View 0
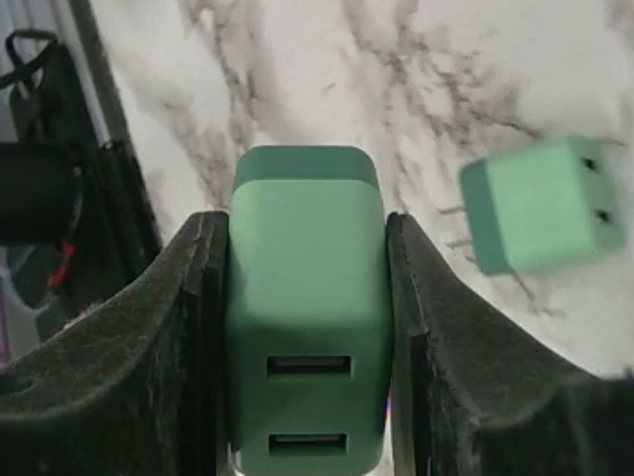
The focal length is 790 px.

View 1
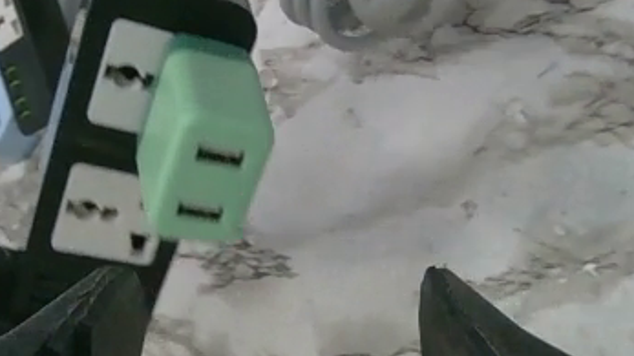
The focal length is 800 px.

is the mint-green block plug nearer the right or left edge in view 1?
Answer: left
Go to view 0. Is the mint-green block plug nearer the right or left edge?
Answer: right
